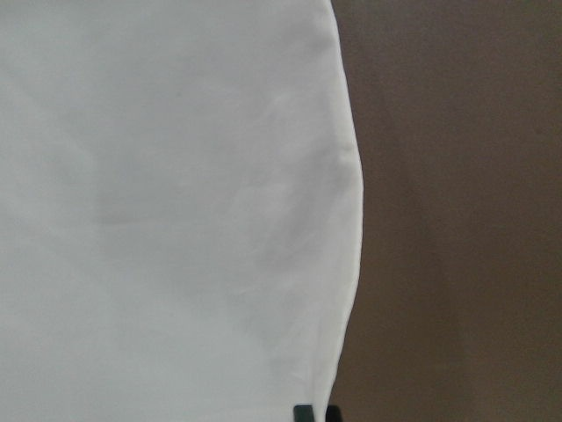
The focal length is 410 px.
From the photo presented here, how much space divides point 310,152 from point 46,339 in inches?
6.03

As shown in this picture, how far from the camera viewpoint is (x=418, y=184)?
0.580ft

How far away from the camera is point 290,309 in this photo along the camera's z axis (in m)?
0.18

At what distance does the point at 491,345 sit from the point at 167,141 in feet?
0.56

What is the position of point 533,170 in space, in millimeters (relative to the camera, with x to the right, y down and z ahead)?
(106, -16, 171)

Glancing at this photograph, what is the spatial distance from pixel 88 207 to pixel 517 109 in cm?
19.8

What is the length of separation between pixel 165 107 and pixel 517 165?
158mm

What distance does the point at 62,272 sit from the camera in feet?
0.64

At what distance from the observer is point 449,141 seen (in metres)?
0.18

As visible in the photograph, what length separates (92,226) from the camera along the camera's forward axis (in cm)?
19.3

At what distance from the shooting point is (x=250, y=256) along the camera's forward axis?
184mm

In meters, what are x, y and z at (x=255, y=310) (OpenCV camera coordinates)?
(-0.012, 0.046, 0.184)

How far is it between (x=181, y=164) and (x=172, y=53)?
2.05 inches

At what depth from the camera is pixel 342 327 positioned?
0.18 m

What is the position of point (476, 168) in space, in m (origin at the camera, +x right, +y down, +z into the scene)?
(0.083, -0.018, 0.174)

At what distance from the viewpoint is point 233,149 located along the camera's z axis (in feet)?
0.61

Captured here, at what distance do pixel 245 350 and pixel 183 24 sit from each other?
0.501 feet

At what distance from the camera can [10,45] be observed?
19.8 cm
